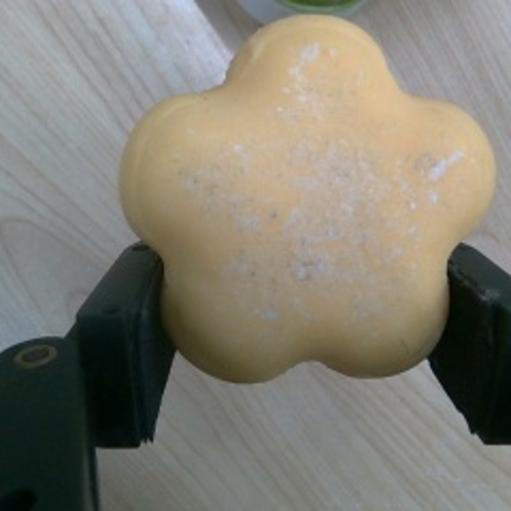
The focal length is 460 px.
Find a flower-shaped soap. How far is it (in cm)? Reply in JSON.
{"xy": [309, 177], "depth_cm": 6.9}
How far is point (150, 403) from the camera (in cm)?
7.3
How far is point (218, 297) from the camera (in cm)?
7.2
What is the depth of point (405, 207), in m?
0.071
